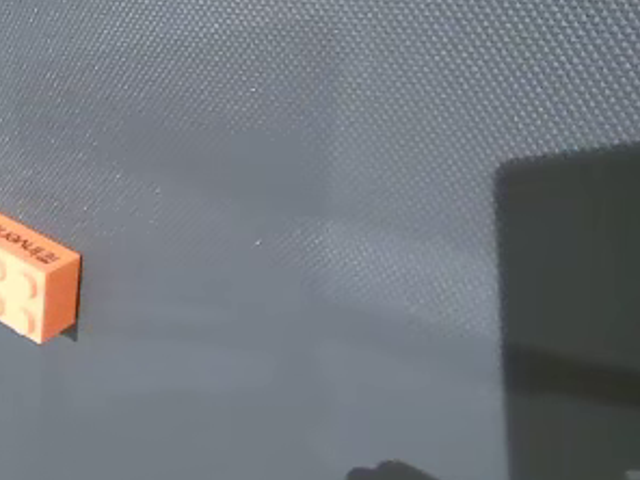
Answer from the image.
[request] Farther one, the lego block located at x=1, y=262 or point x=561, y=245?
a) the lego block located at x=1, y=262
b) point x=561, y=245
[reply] a
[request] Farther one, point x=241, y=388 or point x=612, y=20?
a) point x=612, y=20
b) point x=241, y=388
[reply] b
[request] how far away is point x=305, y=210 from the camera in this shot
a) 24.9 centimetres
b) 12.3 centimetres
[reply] b
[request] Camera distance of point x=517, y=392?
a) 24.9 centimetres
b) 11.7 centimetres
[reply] b
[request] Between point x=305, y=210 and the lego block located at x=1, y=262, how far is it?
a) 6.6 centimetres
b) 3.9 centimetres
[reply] a
